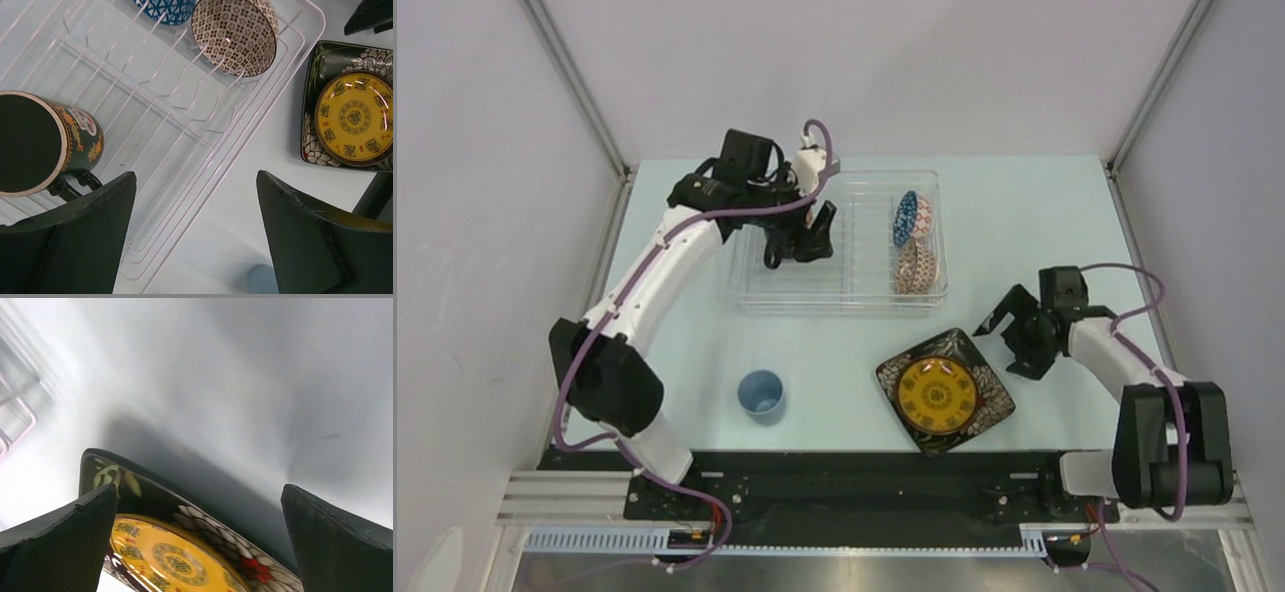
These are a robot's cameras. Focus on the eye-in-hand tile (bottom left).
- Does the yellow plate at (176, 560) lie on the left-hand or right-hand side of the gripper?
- The yellow plate at (176, 560)? left.
